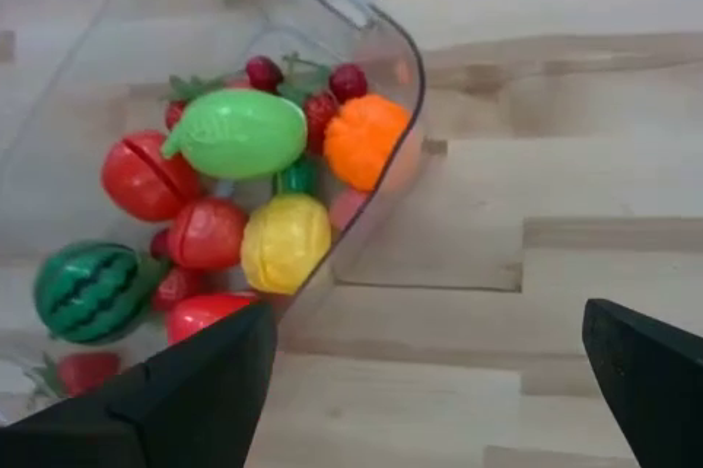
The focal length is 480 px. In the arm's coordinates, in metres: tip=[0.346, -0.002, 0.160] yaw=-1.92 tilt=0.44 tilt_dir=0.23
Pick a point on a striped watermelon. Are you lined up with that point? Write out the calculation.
Striped watermelon: pixel (88, 290)
Where the gripper would land: (492, 272)
Offset right in the picture: about -0.215 m
Offset up in the picture: about -0.010 m
Picture right, in the arm's axes = (cos(yaw), sin(yaw)) = (cos(-1.92), sin(-1.92)) = (-0.342, -0.940)
Picture up, in the arm's axes = (-sin(yaw), cos(yaw)) = (0.940, -0.342)
Move = offset right * picture right + offset up * picture up = -0.215 * (-0.342, -0.940) + (-0.010) * (0.940, -0.342) = (0.064, 0.206) m
New position = tip + move = (0.346, -0.002) + (0.064, 0.206) = (0.410, 0.204) m
Length of the move = sqrt(0.064^2 + 0.206^2) = 0.216 m
Lined up (within 0.02 m)? 0.216 >= 0.02, so no
